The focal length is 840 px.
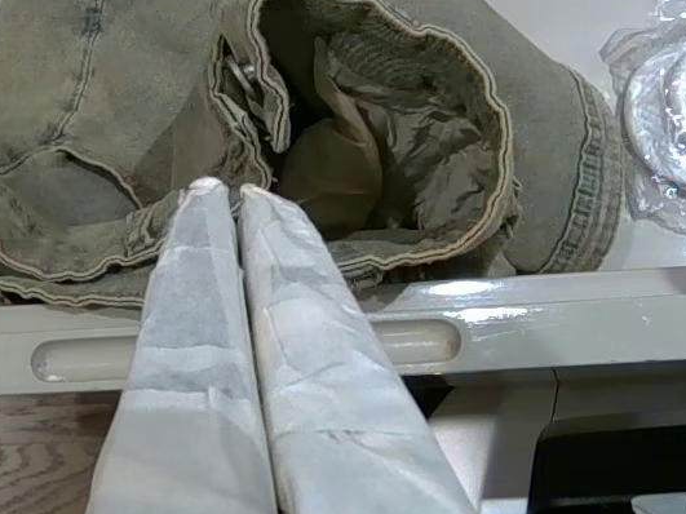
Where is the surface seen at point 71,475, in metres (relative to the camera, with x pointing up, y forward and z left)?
(-0.215, 0.788, 0.264)

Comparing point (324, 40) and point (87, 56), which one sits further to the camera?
point (87, 56)

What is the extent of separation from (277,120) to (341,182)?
0.04 metres

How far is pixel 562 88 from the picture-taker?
431 mm

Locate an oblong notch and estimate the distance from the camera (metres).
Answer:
[72,358], 0.280 metres

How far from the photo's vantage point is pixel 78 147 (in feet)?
1.31

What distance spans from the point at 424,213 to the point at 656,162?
228mm

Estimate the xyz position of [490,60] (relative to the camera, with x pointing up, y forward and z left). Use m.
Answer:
(0.088, 0.398, -0.063)

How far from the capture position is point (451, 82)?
273 millimetres

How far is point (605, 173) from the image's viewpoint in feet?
1.45

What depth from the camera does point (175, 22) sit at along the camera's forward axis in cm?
42.9

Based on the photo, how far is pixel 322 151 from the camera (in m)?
0.31

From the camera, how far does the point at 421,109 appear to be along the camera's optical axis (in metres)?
0.29

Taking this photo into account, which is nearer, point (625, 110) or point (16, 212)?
point (16, 212)

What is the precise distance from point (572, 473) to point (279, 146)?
0.41m

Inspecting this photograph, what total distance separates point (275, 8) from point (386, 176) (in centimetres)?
8.0

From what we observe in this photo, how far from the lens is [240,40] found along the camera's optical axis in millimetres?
251
